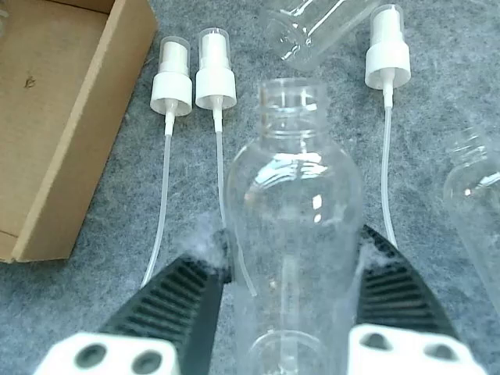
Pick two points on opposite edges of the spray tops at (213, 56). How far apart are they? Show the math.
Physical span ≈ 4.6 cm
Opposite edges: (212, 27), (216, 109)
Span in pixels = √((216 - 212)² + (109 - 27)²) = 82 px
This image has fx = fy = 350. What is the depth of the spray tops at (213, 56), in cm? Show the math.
Distance from the camera = focal length × physical span / span in pixels = 350 × 4.6 / 82 = 19.6 cm
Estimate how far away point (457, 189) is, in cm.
18.7
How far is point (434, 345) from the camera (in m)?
0.074
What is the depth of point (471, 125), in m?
0.192
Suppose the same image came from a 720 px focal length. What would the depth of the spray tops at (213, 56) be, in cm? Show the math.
Distance from the camera = focal length × physical span / span in pixels = 720 × 4.6 / 82 = 40.4 cm
